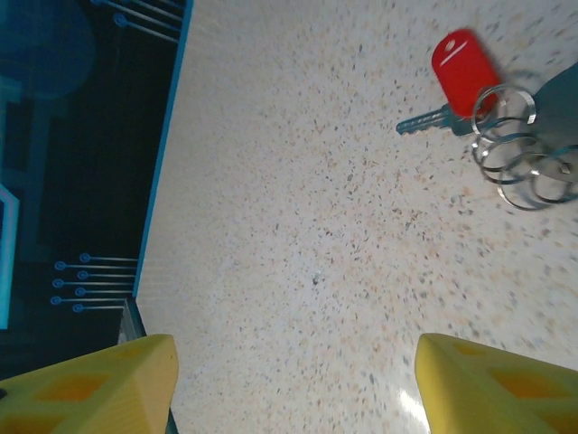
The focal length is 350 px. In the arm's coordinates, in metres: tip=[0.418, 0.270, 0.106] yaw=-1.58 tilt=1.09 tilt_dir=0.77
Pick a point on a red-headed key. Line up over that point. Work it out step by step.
Red-headed key: pixel (464, 70)
Where the gripper would land: (479, 330)
Offset right in the picture ≈ 0.010 m (measured parallel to the ground, though from here the point appears left of the landing spot)
Offset up in the picture ≈ 0.117 m
Picture right, in the arm's axes = (cos(yaw), sin(yaw)) = (cos(-1.58), sin(-1.58)) = (-0.009, -1.000)
Picture up, in the arm's axes = (-sin(yaw), cos(yaw)) = (1.000, -0.009)
Move = offset right × picture right + offset up × picture up = 0.010 × (-0.009, -1.000) + 0.117 × (1.000, -0.009) = (0.117, -0.011) m
New position = tip + move = (0.418, 0.270) + (0.117, -0.011) = (0.535, 0.259) m
Distance to move = √(0.117² + (-0.011)²) = 0.118 m
Lined up before moving (within 0.02 m)? 0.118 ≥ 0.02, so no
